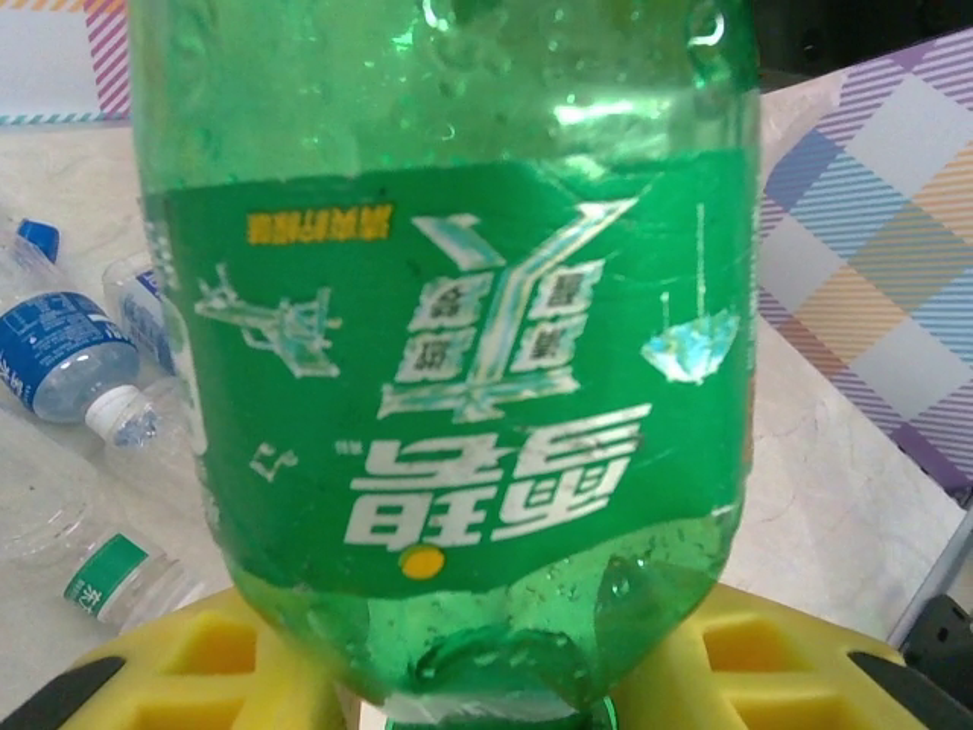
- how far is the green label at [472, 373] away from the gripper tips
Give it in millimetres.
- It's 58 millimetres.
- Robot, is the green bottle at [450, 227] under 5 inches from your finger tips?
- Yes
